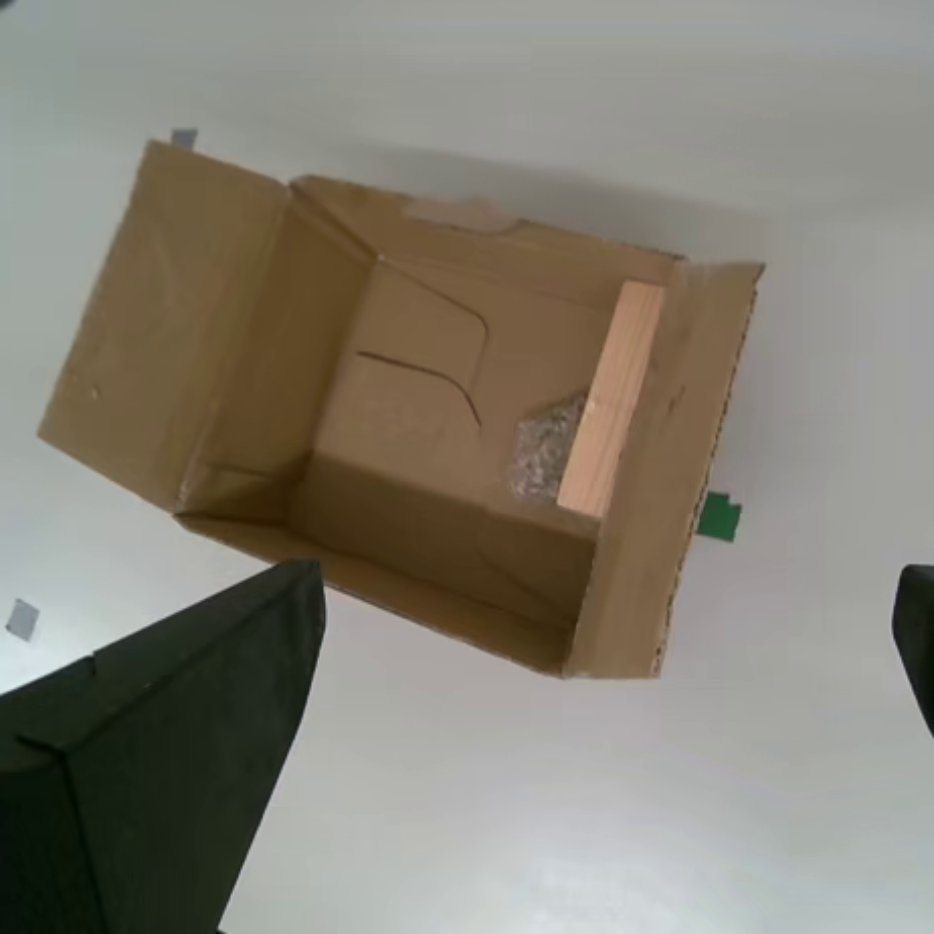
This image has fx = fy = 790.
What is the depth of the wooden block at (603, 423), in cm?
41.8
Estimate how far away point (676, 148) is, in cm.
48.9
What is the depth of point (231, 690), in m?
0.08
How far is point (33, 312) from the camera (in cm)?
62.5
